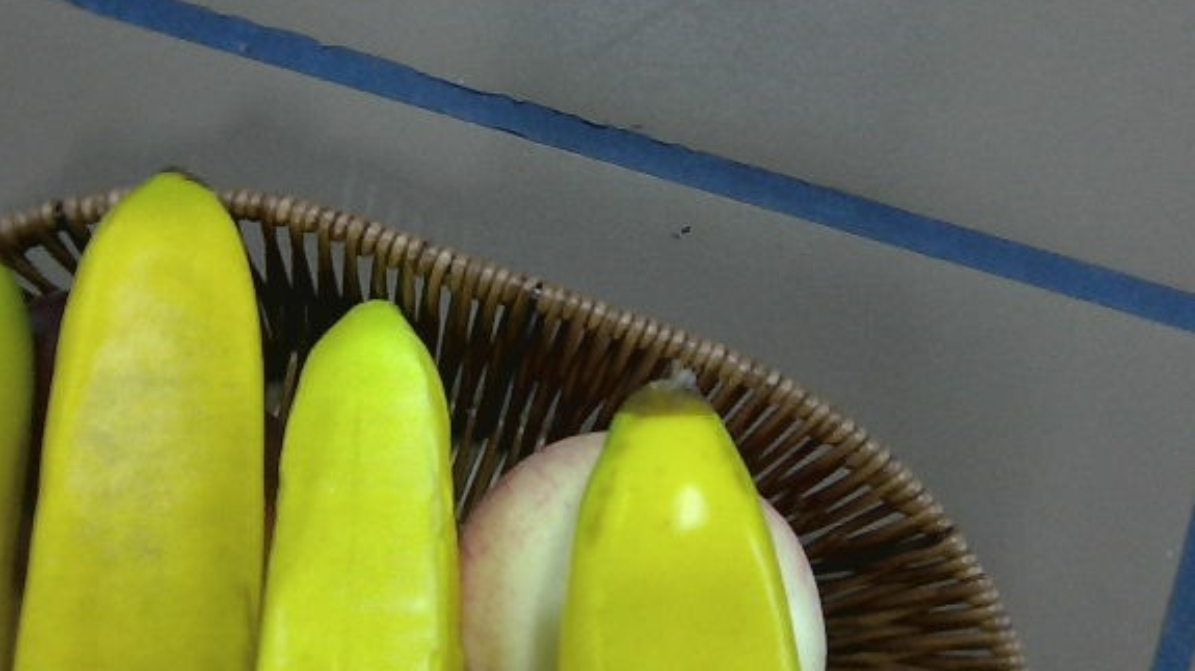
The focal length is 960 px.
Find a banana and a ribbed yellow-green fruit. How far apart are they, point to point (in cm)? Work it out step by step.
Banana: pixel (360, 669), depth ≈ 16.2 cm
Ribbed yellow-green fruit: pixel (142, 588), depth ≈ 16.2 cm
Gap across the image ≈ 3.9 cm
Depth gap = 16.2 − 16.2 = 0.0 cm
Straight-line distance = √(gap across the image² + depth gap²) = √(3.9² + 0.0²) = 3.9 cm
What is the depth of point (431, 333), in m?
0.228
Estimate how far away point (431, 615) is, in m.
0.170
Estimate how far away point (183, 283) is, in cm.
18.2
